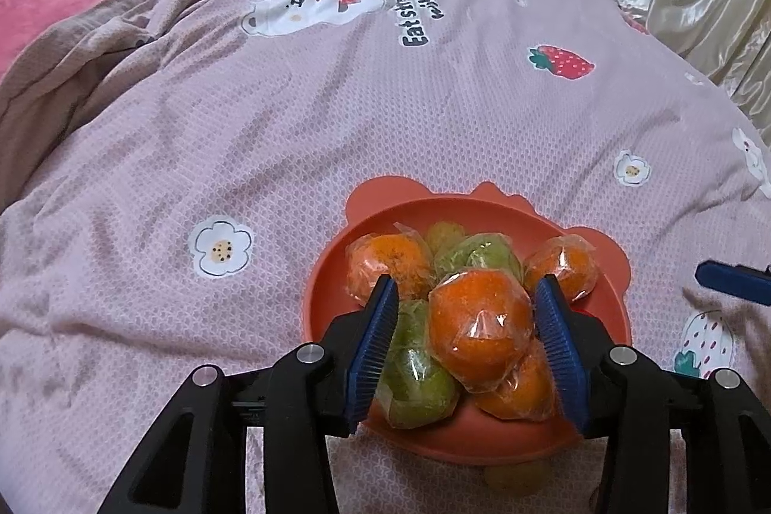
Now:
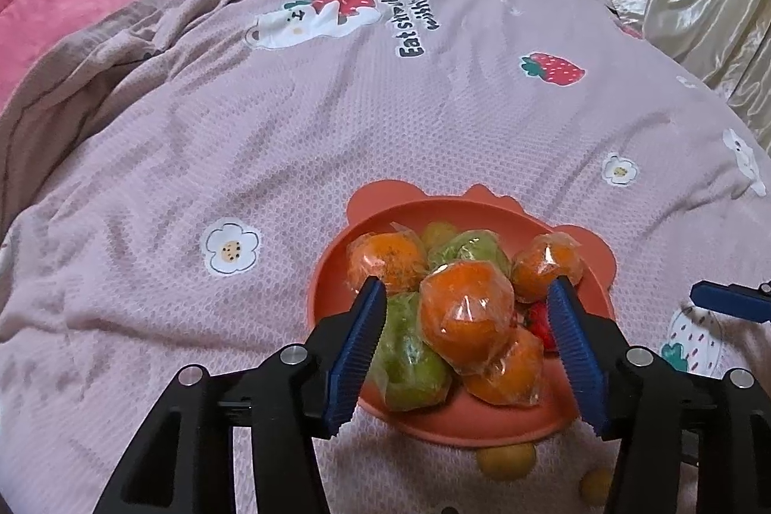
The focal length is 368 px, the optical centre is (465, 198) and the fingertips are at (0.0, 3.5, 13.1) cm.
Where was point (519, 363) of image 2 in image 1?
[533, 377]
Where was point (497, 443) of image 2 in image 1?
[508, 460]
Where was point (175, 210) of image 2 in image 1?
[163, 207]
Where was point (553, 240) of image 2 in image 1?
[567, 244]
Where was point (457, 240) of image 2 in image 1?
[467, 244]
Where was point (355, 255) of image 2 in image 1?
[355, 258]
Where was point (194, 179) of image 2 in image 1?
[184, 174]
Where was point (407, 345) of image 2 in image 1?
[413, 360]
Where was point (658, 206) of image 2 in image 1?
[671, 207]
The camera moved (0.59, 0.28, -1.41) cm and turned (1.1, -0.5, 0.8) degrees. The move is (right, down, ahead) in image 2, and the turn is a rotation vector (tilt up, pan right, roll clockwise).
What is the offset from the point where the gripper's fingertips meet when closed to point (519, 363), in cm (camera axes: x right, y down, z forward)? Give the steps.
Same point in image 1: (533, 377)
Lens distortion: too large to triangulate
Estimated depth ≈ 14.2 cm
Right of the camera ≈ 2.3 cm
Down from the camera ≈ 6.9 cm
From the fingertips = (right, down, depth) - fingertips = (2.3, 6.9, 14.2) - (0.0, 3.5, 13.1) = (2.3, 3.4, 1.1) cm
Between the fingers? no
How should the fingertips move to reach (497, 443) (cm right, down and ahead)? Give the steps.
Same point in image 1: (508, 460)
Lens distortion: too large to triangulate
Estimated depth ≈ 13.1 cm
Right of the camera ≈ 1.4 cm
Down from the camera ≈ 10.5 cm
From the fingertips = (right, down, depth) - fingertips = (1.4, 10.5, 13.1) - (0.0, 3.5, 13.1) = (1.4, 7.0, 0.0) cm
Between the fingers? no
